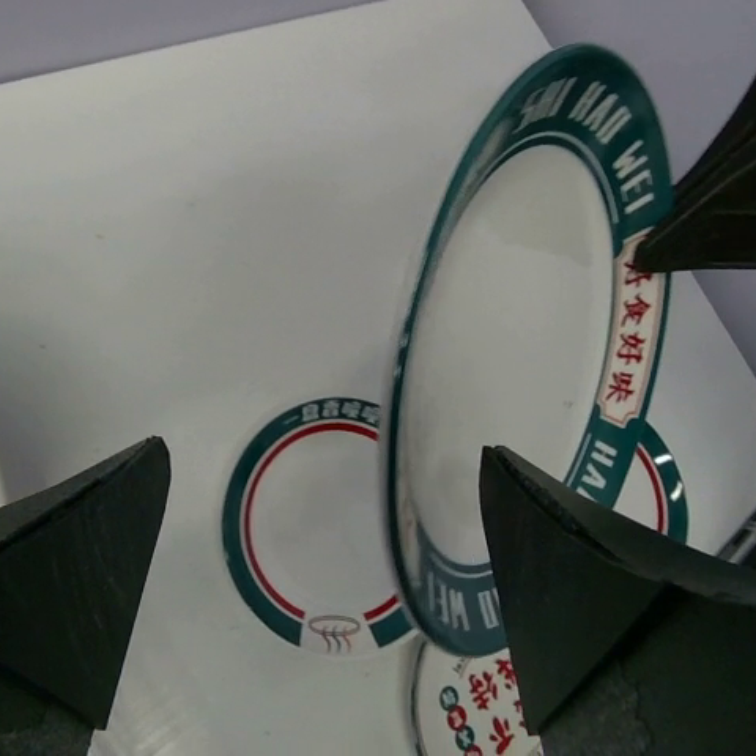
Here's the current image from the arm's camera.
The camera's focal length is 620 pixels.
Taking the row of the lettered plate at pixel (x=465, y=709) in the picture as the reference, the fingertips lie above it.
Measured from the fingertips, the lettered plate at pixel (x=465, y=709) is 43 cm away.
